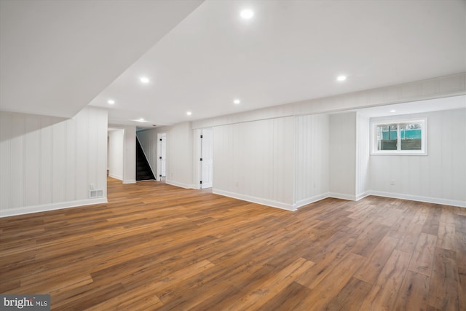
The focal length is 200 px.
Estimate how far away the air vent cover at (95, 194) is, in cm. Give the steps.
Edges: (89, 194), (103, 193)
Actual span ≈ 35.8 cm
Span in pixels = √((103 − 89)² + (194 − 193)²) = 14 px
Depth = focal length × actual span ÷ span in pixels = 200 × 35.8 ÷ 14 = 511.4 cm
